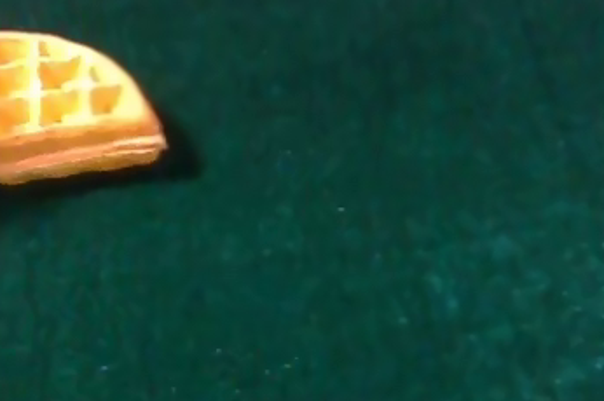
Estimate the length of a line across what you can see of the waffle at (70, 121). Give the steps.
Real size ≈ 6.5 cm
Endpoints: (70, 176), (72, 43)
Apparent size = √((72 - 70)² + (176 - 43)²) = 133 px
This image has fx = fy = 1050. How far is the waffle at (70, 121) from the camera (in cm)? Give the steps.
Distance = focal length · real size / apparent size = 1050 · 6.5 / 133 = 51.3 cm
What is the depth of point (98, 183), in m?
0.504
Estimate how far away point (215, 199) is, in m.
0.496
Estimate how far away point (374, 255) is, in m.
0.472
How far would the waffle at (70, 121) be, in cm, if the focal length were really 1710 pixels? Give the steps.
Distance = focal length · real size / apparent size = 1710 · 6.5 / 133 = 83.6 cm
